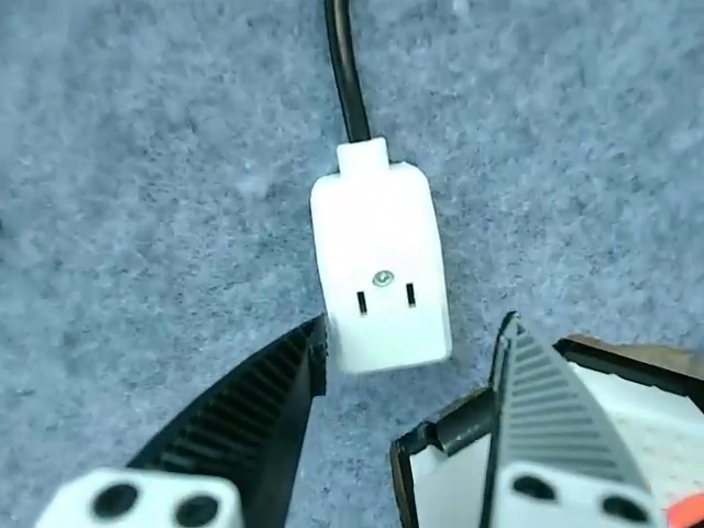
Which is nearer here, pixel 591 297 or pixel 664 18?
pixel 664 18

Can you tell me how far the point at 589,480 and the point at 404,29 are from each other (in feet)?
0.315

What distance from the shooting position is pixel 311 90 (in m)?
0.118

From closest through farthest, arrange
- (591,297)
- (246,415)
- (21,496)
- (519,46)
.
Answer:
(246,415) → (519,46) → (591,297) → (21,496)

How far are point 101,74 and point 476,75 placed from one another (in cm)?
8.7

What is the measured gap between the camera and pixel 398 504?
18.2 centimetres

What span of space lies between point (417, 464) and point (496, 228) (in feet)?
0.281

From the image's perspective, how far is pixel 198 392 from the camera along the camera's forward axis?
0.161m

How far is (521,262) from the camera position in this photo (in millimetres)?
141

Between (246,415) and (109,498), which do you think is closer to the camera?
(109,498)

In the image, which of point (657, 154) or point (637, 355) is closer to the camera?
point (657, 154)

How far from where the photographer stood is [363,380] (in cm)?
16.0

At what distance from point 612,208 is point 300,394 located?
9.5 cm

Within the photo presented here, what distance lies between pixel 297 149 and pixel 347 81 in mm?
21

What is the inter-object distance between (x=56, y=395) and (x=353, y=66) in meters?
0.137

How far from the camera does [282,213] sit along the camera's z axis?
0.132m

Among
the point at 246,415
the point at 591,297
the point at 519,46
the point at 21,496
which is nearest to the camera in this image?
the point at 246,415

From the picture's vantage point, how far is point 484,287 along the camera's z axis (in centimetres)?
14.4

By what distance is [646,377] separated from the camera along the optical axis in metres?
0.159

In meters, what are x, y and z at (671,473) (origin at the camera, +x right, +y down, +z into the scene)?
(0.103, 0.067, 0.159)

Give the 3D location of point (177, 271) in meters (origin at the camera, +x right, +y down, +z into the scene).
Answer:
(-0.049, 0.002, 0.139)

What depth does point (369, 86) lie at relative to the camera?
0.386ft

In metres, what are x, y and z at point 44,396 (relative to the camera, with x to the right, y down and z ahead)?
(-0.099, 0.043, 0.160)
